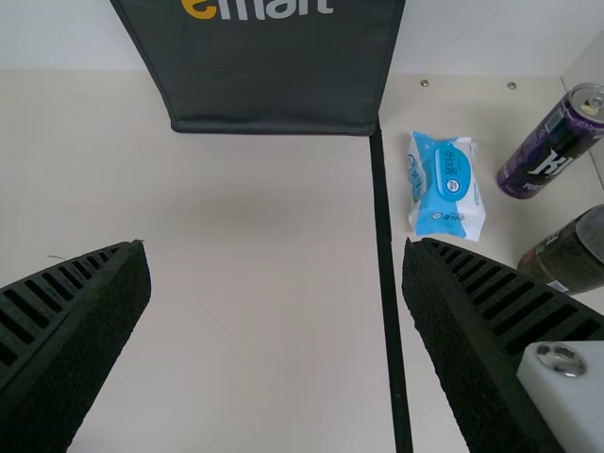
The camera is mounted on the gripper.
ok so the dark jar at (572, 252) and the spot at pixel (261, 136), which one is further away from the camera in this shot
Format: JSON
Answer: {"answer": "spot at pixel (261, 136)"}
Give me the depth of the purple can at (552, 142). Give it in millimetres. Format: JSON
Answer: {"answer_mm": 408}
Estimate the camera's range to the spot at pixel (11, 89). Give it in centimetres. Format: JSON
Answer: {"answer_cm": 57.0}
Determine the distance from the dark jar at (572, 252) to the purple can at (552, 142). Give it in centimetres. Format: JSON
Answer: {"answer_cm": 12.8}
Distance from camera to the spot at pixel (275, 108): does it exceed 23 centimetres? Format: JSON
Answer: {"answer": true}
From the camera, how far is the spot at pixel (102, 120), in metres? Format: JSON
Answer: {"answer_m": 0.547}
